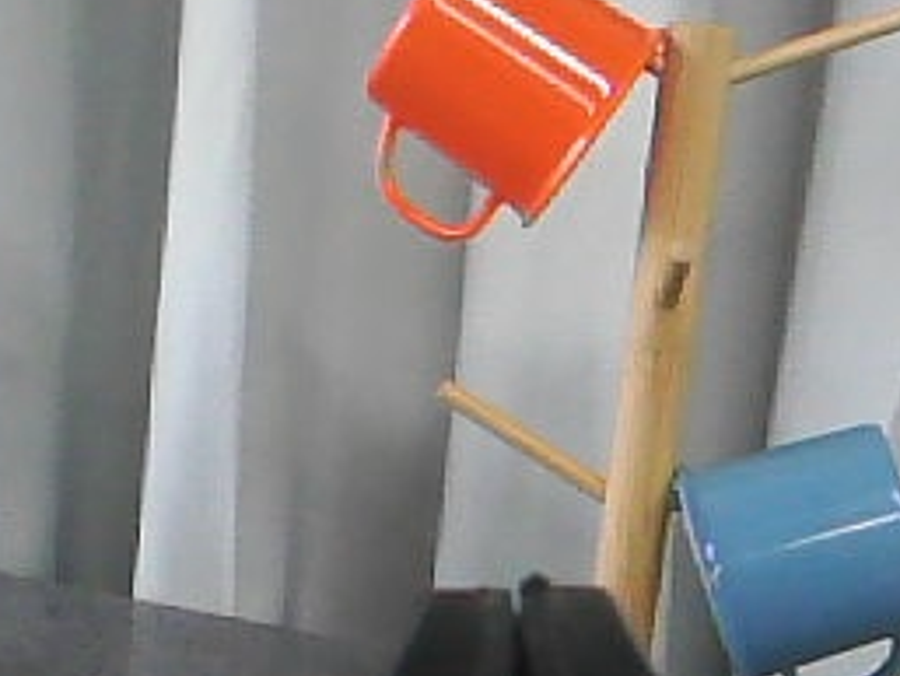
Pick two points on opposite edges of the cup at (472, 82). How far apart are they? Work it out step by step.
Actual size ~ 6.7 cm
Edges: (396, 29), (580, 157)
Apparent size = sqrt((580 - 396)**2 + (157 - 29)**2) = 224 px
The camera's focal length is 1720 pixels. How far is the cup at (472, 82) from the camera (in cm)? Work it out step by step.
Distance = focal length * actual size / apparent size = 1720 * 6.7 / 224 = 51.4 cm
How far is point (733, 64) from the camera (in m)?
0.521
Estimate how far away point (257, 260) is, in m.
0.722
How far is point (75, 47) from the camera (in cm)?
75.7
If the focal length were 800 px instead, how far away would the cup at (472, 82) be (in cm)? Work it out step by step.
Distance = focal length * actual size / apparent size = 800 * 6.7 / 224 = 23.9 cm
